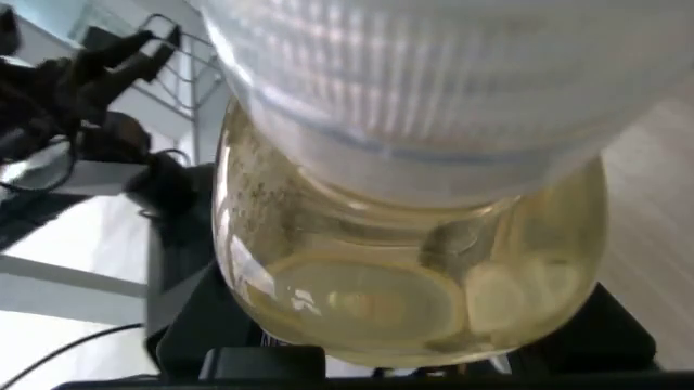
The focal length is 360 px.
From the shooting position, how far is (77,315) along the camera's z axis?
1.536m

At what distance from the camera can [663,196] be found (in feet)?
0.886

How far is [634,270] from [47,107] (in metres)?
0.569

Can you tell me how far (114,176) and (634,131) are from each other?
1.821 feet

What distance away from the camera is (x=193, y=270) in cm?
45.4

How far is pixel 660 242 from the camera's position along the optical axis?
0.850 ft

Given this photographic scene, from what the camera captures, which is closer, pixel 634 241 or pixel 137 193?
pixel 634 241

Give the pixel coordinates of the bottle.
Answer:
[412,270]

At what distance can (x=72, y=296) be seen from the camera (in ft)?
4.777

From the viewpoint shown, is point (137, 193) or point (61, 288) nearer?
point (137, 193)

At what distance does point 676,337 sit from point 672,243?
6.6 cm

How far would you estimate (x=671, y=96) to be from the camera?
0.971ft

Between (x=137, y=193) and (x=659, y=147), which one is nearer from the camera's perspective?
(x=659, y=147)

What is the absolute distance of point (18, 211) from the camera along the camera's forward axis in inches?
16.79

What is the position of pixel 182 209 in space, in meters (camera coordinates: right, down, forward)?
(-0.235, 0.022, 0.509)

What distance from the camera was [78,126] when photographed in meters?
0.401

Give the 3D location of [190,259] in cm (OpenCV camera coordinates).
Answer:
(-20.3, 8.5, 46.1)

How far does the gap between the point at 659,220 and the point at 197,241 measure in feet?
1.589
